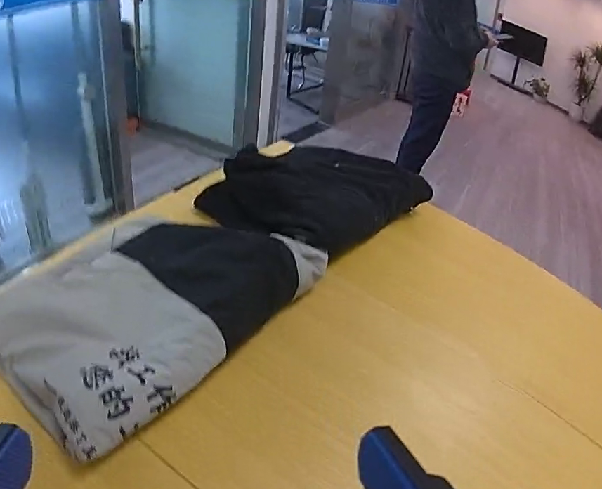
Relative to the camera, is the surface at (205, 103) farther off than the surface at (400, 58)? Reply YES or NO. NO
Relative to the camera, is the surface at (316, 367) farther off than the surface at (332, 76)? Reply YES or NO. NO
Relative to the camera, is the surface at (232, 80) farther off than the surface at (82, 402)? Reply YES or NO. YES
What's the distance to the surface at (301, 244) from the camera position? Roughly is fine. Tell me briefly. Somewhere near 0.6 metres.
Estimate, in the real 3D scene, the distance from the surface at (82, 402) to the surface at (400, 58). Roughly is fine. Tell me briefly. ~5.0 metres
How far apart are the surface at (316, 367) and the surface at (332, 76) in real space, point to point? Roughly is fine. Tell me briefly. I get 3.4 metres.
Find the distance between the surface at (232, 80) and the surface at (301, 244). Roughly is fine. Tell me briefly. Best guess: 2.1 metres.
